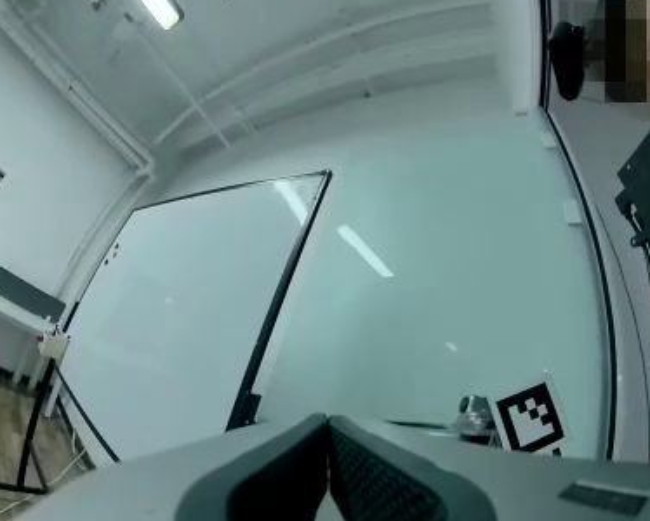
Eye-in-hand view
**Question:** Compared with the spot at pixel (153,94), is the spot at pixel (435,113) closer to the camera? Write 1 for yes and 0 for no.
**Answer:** 1

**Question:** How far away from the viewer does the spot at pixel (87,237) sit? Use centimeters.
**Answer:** 224 centimetres

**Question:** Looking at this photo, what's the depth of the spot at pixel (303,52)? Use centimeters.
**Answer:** 199 centimetres

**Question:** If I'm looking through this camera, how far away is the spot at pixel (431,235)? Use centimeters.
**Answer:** 95 centimetres

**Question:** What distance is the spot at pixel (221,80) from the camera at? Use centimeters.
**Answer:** 242 centimetres

